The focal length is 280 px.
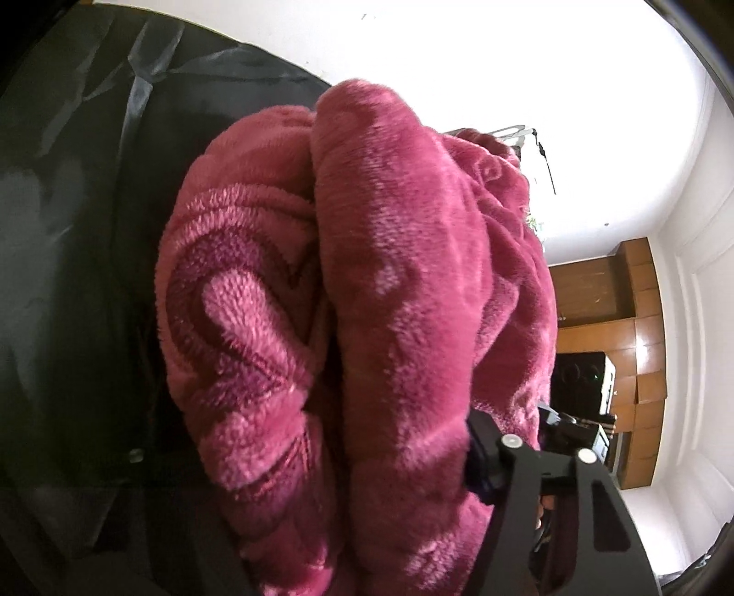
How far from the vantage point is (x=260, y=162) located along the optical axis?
7.0 cm

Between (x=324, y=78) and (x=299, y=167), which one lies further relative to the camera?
(x=324, y=78)

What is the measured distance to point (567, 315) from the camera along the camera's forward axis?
356.0 centimetres

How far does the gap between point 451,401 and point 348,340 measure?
0.104ft

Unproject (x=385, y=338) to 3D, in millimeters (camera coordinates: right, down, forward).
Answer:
(5, 6, 64)

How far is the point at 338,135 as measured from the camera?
63 mm

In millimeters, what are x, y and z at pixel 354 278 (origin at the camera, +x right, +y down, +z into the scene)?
(-2, -8, 66)

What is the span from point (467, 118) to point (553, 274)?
11.682 ft

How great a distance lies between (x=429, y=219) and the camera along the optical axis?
6.7cm

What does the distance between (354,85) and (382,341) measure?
7.1 centimetres

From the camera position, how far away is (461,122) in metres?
1.308

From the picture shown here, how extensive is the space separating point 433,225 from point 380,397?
0.045 metres

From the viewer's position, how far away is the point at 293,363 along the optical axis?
0.210ft

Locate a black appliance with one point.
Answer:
(582, 376)

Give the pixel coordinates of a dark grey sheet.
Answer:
(69,229)

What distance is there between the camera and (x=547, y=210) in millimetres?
2198

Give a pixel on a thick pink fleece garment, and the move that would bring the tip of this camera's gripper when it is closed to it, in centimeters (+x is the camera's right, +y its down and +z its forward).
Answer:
[403,257], offset (1.0, -4.8, -6.6)

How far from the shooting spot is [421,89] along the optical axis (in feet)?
3.555

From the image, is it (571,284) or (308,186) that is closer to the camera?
(308,186)

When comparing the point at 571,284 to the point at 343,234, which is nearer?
the point at 343,234
